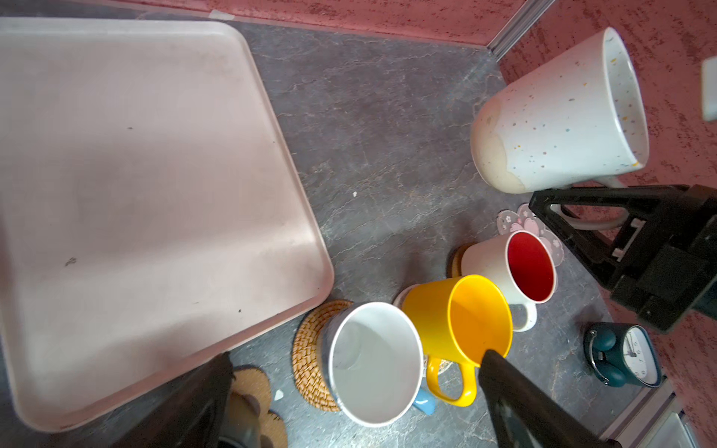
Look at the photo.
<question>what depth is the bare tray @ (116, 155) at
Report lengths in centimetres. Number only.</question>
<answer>26.8</answer>
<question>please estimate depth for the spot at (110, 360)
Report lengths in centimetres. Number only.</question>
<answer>22.3</answer>
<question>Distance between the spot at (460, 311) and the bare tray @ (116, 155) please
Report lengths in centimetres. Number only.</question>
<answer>41.7</answer>
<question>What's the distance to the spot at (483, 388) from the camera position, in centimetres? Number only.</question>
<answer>9.5</answer>
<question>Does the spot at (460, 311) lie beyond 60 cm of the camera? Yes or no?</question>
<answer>No.</answer>
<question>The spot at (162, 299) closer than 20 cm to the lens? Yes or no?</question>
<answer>No.</answer>
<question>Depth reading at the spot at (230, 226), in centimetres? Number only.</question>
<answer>28.9</answer>
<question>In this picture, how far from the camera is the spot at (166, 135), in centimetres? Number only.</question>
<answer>29.2</answer>
